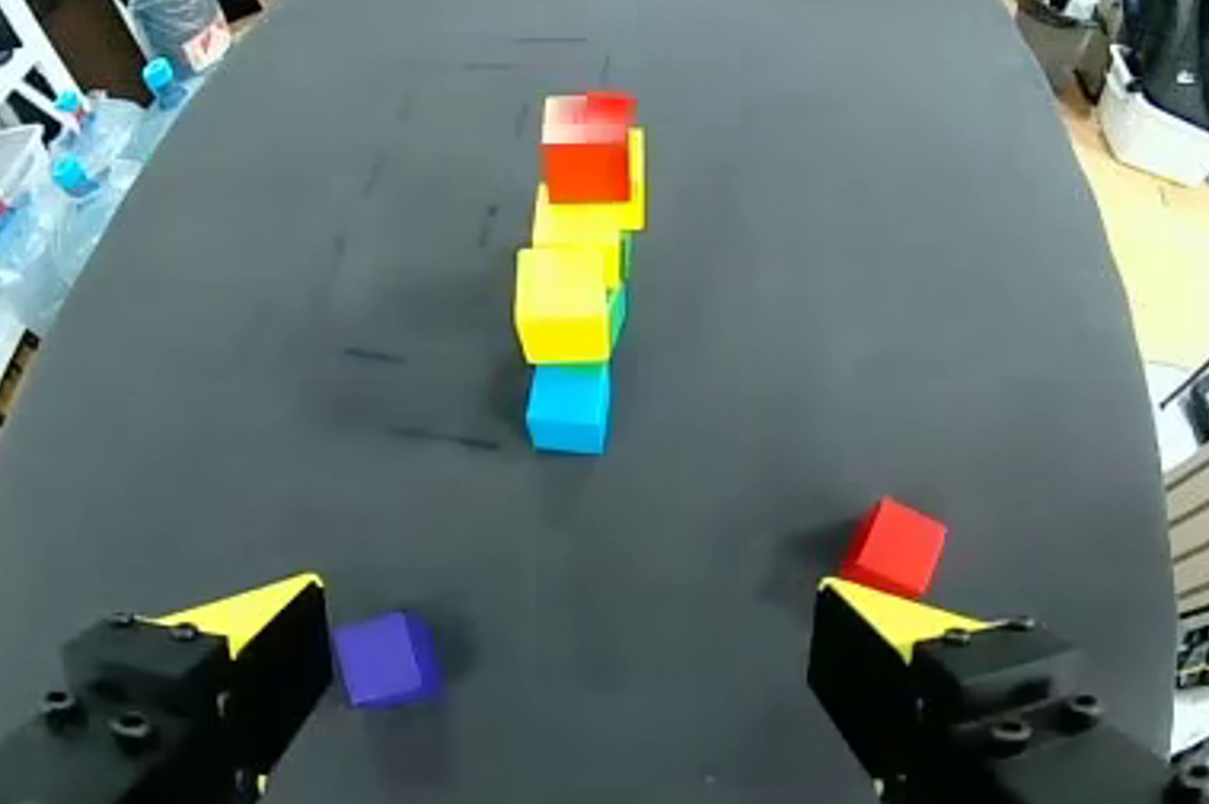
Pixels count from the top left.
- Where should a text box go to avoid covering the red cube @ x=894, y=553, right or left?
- left
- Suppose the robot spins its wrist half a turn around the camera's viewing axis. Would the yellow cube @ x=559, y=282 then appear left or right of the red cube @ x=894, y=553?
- right
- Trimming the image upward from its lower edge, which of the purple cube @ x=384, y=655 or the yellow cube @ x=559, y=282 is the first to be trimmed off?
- the purple cube
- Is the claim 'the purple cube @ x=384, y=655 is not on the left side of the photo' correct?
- no
